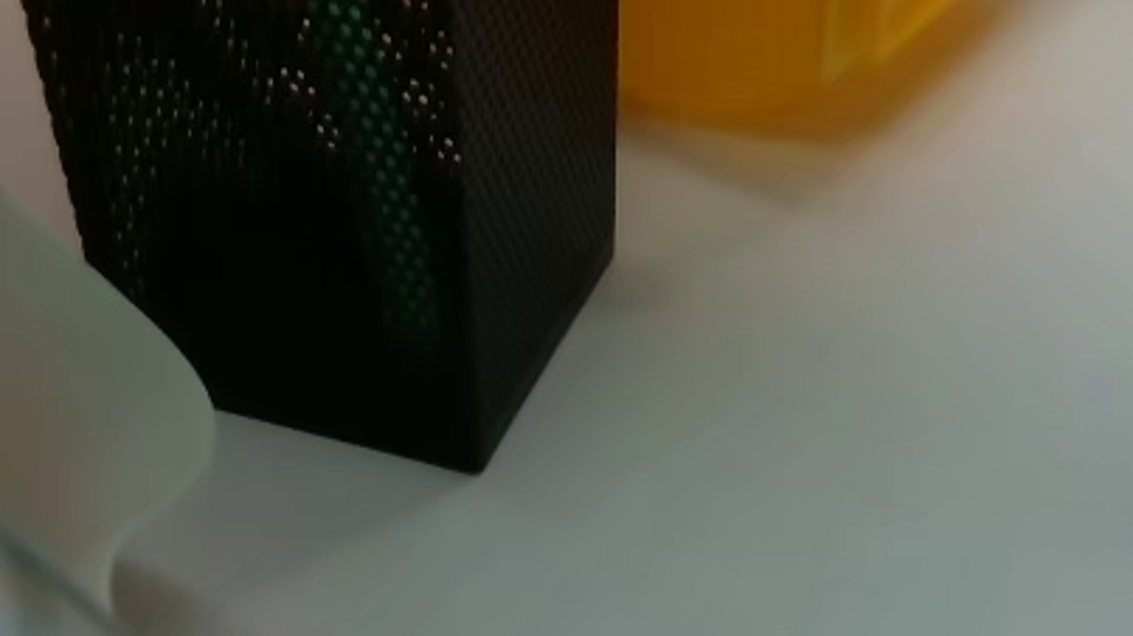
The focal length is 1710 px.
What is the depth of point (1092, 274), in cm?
33.9
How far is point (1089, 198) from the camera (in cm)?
35.7
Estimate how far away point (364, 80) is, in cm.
24.3
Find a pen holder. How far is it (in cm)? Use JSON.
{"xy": [324, 52], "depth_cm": 24.2}
